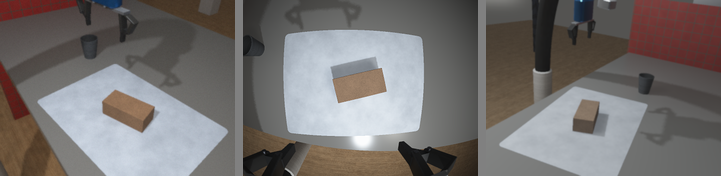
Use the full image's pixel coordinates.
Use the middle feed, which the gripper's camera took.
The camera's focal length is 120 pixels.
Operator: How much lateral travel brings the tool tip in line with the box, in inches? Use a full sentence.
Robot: The lateral offset of the box from the gripper fingertips is 1.4 inches right.
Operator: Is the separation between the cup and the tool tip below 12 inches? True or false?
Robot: False
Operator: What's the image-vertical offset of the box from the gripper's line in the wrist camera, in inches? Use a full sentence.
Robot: In end-effector coordinates, the vertical delta from the gripper's pointing axis to the box is 2.0 inches up.
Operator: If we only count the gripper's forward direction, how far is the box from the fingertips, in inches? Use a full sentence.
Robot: The axial distance from the jaws to the box is 8.3 inches.
